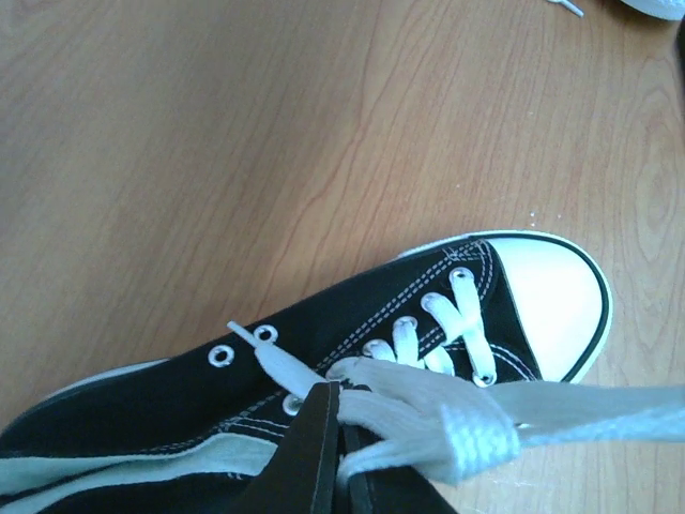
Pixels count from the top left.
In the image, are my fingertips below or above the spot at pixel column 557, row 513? Above.
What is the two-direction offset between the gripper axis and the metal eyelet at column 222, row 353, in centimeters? Left: 4.4 cm / down: 2.5 cm.
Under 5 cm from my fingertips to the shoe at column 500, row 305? No.
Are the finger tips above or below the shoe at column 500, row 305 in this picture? Below.
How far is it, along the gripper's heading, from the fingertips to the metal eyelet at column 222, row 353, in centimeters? 5.3 cm.
